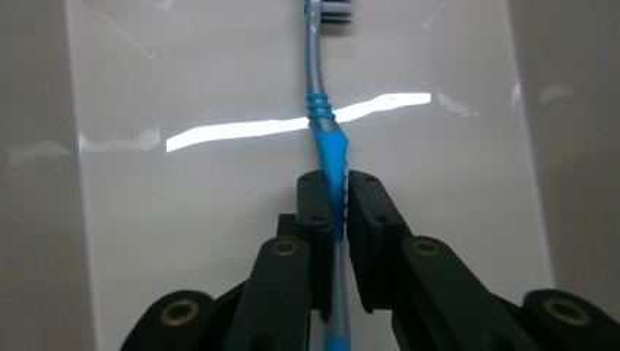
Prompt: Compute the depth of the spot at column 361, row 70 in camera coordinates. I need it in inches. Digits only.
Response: 5.0

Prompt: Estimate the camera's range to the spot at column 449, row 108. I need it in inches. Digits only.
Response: 5.0

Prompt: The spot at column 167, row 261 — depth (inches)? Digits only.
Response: 4.9

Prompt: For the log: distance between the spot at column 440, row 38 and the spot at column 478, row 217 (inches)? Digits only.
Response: 2.9

